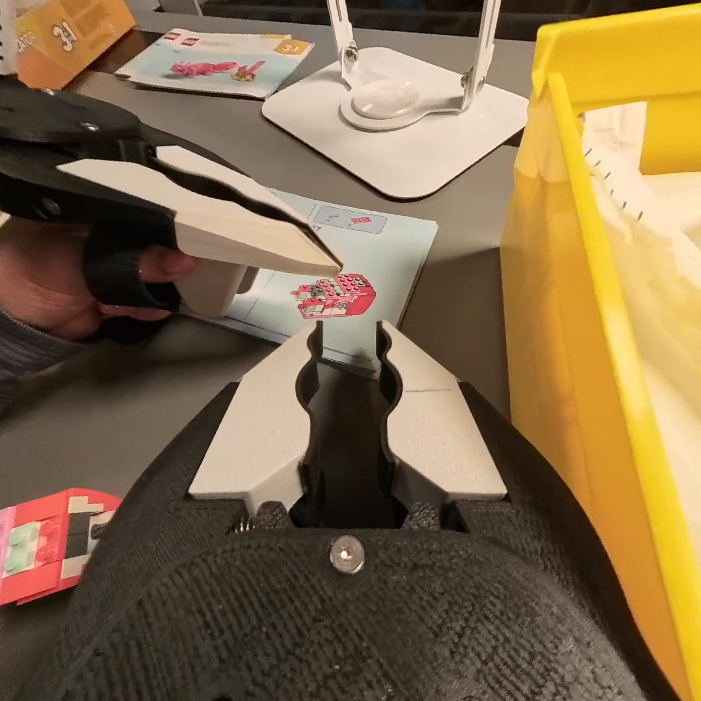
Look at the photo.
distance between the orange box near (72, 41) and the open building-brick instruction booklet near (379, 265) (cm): 54
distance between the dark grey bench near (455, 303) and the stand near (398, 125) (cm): 19
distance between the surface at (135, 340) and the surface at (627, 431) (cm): 24
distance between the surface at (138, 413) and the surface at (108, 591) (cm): 15
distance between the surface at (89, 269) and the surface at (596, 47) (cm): 22
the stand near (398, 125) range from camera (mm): 258
